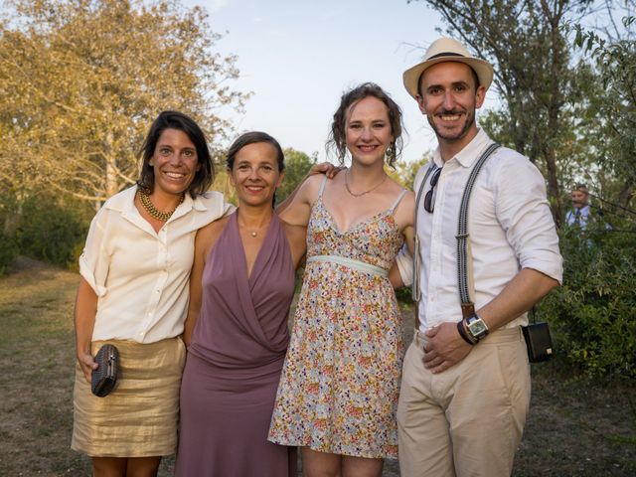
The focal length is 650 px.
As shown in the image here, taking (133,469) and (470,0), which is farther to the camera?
(470,0)

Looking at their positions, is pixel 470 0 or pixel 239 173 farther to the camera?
pixel 470 0

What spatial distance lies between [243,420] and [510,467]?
1252 mm

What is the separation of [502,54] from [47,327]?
759 centimetres

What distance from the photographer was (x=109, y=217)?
3.14 metres

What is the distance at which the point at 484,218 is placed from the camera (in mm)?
2469

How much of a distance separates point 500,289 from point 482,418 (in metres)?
0.49

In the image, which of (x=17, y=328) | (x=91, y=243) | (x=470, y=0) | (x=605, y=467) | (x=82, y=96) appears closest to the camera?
(x=91, y=243)

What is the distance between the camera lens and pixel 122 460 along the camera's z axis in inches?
126

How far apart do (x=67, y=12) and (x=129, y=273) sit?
13469mm

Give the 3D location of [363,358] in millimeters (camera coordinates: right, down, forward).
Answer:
(202, 534, 2896)

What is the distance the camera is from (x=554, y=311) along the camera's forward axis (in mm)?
6359

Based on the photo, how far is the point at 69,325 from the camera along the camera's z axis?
33.4 feet

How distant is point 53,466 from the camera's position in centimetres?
478

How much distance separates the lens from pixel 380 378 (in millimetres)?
2889

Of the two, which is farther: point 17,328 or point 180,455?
point 17,328

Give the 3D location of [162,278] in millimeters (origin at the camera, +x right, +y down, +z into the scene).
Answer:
(-750, 194, 3131)

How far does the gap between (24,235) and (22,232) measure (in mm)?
434

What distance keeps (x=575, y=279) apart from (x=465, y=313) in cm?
400

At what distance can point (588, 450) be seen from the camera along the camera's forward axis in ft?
16.6

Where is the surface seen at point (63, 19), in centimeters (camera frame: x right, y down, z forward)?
(-575, -494, 1465)

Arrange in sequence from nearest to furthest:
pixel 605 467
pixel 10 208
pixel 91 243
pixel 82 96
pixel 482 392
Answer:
pixel 482 392 < pixel 91 243 < pixel 605 467 < pixel 82 96 < pixel 10 208

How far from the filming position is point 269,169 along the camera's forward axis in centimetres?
325
